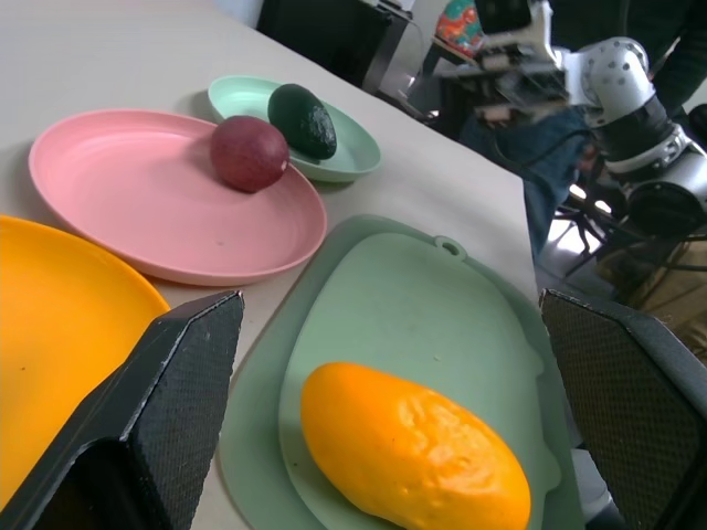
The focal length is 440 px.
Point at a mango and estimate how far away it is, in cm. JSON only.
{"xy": [405, 453], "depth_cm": 16.4}
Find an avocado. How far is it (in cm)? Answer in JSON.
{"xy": [301, 116], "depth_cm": 42.3}
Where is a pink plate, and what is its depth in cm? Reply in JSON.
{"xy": [126, 176], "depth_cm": 29.8}
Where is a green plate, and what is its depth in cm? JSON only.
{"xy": [234, 94], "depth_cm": 46.8}
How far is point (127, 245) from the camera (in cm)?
24.8
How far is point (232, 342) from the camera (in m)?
0.096
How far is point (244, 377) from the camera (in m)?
0.218
